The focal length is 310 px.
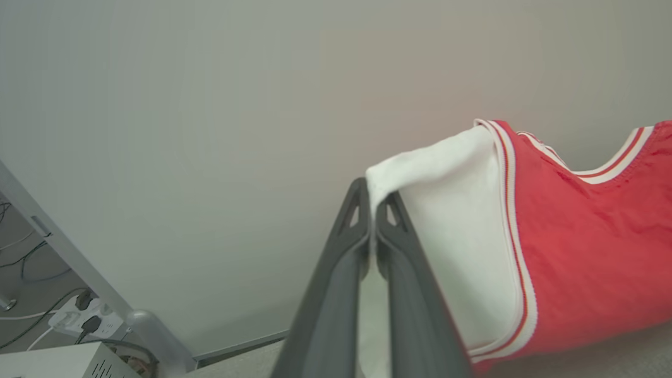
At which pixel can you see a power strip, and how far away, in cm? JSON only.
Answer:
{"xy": [79, 318], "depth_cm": 80.1}

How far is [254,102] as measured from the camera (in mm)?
353

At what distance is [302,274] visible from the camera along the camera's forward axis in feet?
1.727

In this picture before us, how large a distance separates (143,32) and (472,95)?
38.2 centimetres

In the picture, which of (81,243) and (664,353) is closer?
(664,353)

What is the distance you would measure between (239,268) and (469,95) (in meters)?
0.422

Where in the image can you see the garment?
(619, 246)

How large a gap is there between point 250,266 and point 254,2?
367 millimetres

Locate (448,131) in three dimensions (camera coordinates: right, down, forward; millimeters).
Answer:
(157, -80, 416)

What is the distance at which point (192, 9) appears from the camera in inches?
11.52

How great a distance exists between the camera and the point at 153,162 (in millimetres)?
377

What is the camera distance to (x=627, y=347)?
22.7 cm

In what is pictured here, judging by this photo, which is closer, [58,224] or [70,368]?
[58,224]

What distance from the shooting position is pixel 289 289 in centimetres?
54.1

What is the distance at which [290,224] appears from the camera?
1.523ft

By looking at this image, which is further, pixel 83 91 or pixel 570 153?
pixel 570 153

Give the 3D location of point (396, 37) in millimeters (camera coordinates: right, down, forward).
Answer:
(68, -173, 336)

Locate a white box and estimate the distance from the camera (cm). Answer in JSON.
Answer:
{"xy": [38, 373], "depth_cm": 54.4}

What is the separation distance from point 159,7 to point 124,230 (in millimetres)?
284

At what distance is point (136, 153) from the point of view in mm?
366
